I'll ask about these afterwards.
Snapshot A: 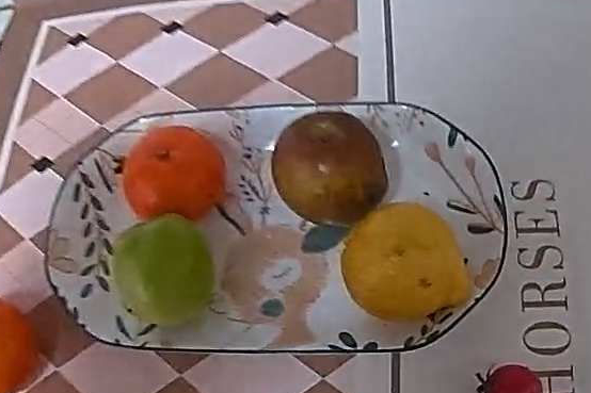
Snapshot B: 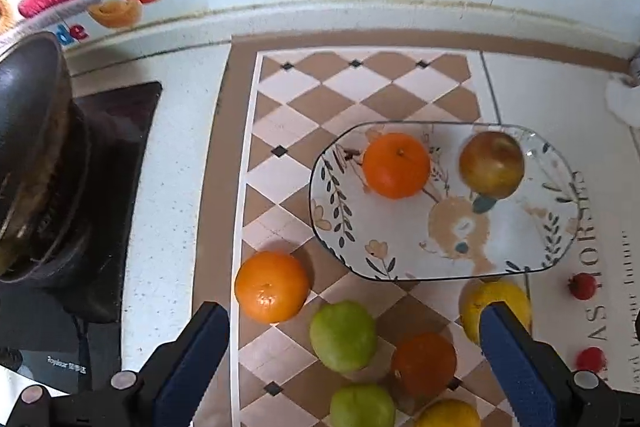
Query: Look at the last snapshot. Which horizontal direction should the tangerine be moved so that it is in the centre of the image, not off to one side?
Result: Left
